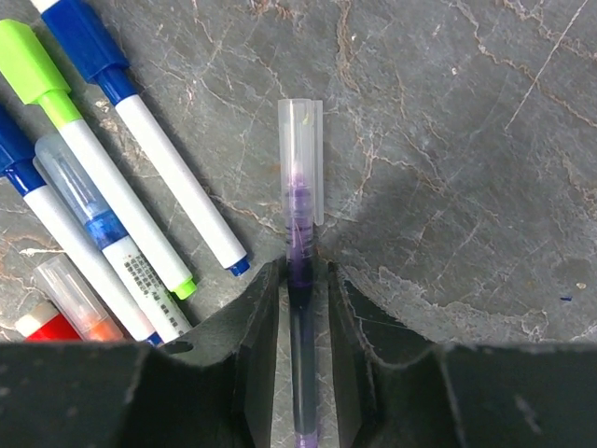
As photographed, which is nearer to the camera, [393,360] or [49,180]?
[393,360]

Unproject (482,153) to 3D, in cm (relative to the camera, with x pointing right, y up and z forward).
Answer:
(6.6, 2.5, 14.1)

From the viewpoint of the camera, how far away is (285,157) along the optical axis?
141 mm

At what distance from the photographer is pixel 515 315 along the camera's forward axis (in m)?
0.153

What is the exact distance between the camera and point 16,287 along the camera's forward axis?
16.1 cm

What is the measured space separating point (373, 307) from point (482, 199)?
7.3 cm

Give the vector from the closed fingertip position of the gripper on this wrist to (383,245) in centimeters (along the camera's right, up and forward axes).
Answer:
(3.0, 0.9, 0.1)

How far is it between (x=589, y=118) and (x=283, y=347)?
0.139 metres

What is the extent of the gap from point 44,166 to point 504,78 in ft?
0.530

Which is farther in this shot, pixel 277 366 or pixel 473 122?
pixel 277 366

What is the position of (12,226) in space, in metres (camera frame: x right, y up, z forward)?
(-0.109, -0.001, 0.155)

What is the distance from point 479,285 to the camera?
151mm

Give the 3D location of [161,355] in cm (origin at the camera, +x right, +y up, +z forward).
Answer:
(-1.2, -1.2, 3.6)

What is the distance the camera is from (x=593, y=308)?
15.1 centimetres

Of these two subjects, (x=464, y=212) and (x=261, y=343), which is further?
(x=464, y=212)

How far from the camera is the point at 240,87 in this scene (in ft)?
0.461

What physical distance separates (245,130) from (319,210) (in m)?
0.039

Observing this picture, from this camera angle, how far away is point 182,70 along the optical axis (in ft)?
0.460

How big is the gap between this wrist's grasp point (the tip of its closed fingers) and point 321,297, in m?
0.014

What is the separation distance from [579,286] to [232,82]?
0.490 feet

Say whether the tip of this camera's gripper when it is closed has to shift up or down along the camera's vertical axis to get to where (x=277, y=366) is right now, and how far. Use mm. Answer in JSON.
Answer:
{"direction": "down", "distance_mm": 40}

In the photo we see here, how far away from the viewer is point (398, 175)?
0.473 feet

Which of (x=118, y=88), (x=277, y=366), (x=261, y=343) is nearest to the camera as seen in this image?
(x=261, y=343)

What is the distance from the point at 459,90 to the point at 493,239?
5.6 centimetres

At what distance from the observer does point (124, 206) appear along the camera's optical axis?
0.470ft

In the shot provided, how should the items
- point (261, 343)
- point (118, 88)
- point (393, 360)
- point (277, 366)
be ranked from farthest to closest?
point (277, 366)
point (118, 88)
point (261, 343)
point (393, 360)

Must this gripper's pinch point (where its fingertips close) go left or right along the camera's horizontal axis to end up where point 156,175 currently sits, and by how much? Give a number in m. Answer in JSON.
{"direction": "left", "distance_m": 0.054}
